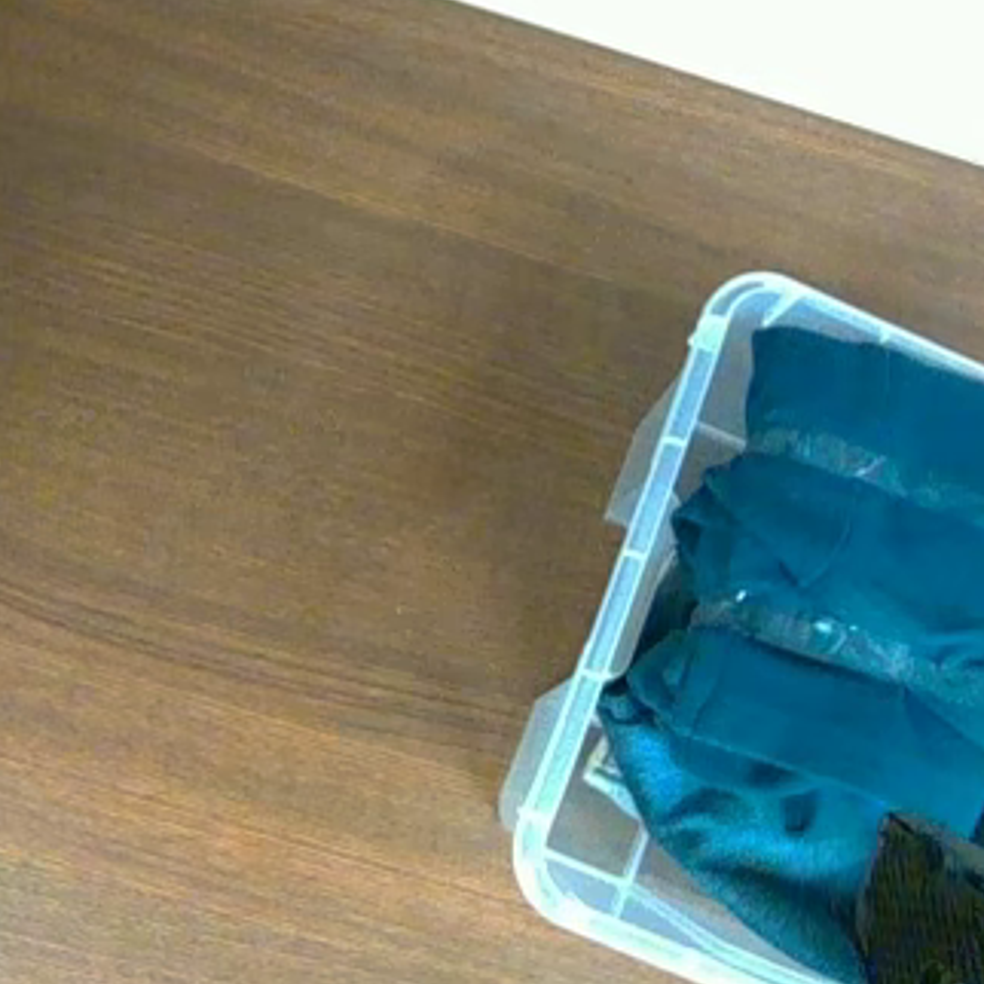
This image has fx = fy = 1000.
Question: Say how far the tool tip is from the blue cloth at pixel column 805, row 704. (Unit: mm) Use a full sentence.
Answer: Right now, the blue cloth at pixel column 805, row 704 is 325 mm from the gripper tips.

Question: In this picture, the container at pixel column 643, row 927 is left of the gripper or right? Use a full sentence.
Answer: To grasp the container at pixel column 643, row 927, the jaws have to slide right.

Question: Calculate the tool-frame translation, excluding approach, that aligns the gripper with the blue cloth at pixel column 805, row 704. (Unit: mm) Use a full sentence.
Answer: To line the gripper up with the blue cloth at pixel column 805, row 704 in its own frame, it should move 157 mm to the right and 156 mm down.

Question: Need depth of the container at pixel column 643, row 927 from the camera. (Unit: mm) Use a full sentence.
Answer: In this image, the depth of the container at pixel column 643, row 927 is roughly 369 mm.

